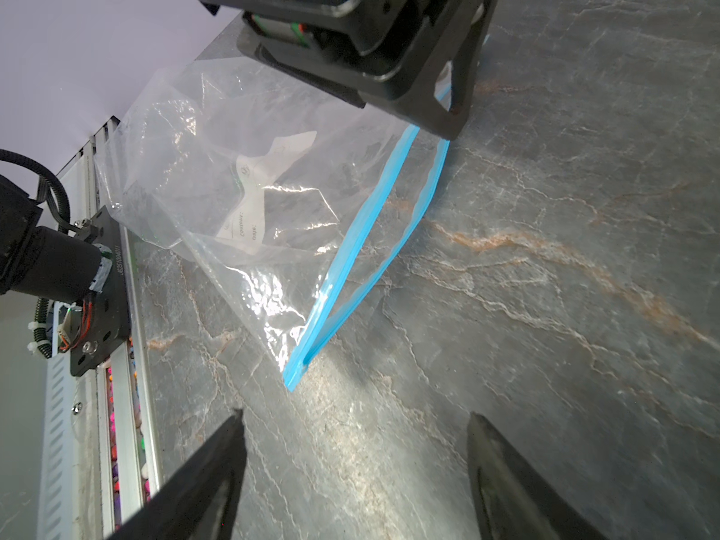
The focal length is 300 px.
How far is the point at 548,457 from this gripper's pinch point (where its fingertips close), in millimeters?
99

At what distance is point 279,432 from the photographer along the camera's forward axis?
19.2 centimetres

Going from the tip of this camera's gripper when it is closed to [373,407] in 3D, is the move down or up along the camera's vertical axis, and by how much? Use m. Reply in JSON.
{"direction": "down", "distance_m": 0.025}

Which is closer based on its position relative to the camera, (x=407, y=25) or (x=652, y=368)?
(x=407, y=25)

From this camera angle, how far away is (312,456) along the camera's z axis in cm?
17.9

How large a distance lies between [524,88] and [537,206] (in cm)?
8.6

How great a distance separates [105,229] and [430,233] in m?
0.395

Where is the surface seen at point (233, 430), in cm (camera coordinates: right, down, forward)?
(-3.7, 4.3, 8.9)

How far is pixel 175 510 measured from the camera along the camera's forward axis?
62mm

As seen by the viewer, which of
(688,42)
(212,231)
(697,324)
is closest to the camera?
(697,324)

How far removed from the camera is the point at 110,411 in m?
0.269

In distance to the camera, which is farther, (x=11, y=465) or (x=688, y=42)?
(x=11, y=465)

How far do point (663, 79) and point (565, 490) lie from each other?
0.207 m

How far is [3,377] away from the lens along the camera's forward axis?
35.4cm

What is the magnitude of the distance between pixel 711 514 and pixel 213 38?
2.252 feet

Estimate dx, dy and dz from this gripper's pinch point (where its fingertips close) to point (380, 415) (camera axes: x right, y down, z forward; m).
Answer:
(0.014, 0.028, 0.075)

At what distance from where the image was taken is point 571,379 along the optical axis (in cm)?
14.3

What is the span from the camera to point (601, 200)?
162 millimetres

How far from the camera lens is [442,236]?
19.1cm

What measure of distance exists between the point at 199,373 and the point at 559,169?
279mm

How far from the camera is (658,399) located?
129 millimetres

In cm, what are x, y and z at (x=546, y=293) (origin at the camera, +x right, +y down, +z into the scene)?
(9.5, 1.1, 15.8)

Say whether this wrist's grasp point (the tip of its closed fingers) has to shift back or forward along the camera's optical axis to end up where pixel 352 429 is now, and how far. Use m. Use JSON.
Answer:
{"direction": "forward", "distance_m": 0.079}

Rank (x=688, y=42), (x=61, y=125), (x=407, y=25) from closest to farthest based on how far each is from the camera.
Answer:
(x=407, y=25)
(x=688, y=42)
(x=61, y=125)

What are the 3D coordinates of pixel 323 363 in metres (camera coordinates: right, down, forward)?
(-0.023, 0.056, 0.195)

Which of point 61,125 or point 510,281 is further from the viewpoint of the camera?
point 61,125

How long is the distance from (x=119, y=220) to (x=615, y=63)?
489 mm
